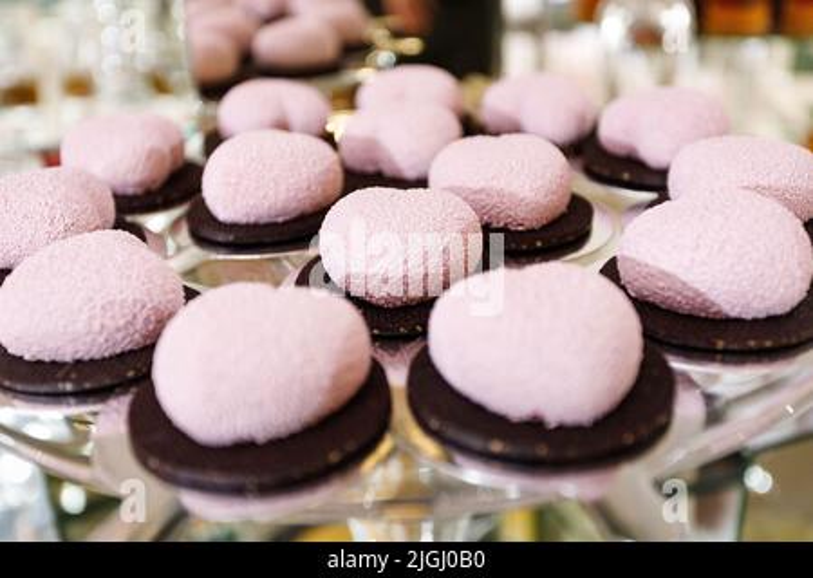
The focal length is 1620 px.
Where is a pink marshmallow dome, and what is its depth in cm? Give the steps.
Pixel: (259, 362)
Endpoints: (156, 385), (369, 338)
Span in the image = √((369 - 156)² + (385 - 338)²) = 218 px
Real span ≈ 5.7 cm
Distance = focal length × real span / span in the image = 1620 × 5.7 / 218 = 42.4 cm
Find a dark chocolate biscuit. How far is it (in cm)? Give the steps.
Pixel: (537, 436)
Endpoints: (412, 414), (669, 421)
Span in the image = √((669 - 412)² + (421 - 414)²) = 257 px
Real span ≈ 6.8 cm
Distance = focal length × real span / span in the image = 1620 × 6.8 / 257 = 42.9 cm
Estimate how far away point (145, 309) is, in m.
0.474
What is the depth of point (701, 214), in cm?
48.5
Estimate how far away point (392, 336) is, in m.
0.488
